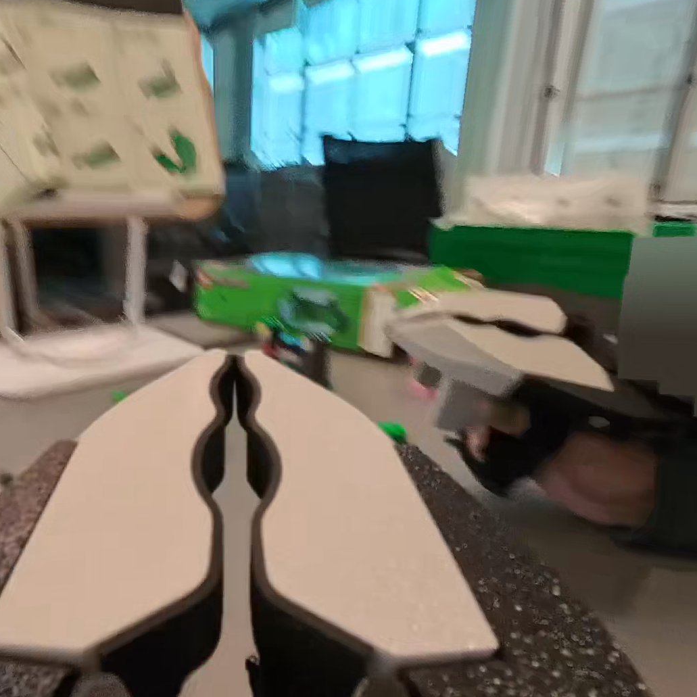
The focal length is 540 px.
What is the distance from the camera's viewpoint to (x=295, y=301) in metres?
0.655

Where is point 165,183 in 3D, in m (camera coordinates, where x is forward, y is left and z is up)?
(0.551, 0.194, 0.168)

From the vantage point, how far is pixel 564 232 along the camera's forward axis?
0.775 metres

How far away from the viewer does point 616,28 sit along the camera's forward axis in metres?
4.332

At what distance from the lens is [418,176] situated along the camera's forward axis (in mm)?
1793

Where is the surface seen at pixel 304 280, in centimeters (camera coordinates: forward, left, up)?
(64.6, 6.0, 7.6)

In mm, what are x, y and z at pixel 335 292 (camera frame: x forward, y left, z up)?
(626, 23, 59)

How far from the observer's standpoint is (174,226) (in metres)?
3.495

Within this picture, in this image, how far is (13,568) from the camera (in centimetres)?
6.2

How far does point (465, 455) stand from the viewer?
0.336 m

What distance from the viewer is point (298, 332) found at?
2.172 feet

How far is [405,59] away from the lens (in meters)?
5.368

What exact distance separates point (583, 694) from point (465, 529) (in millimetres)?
24
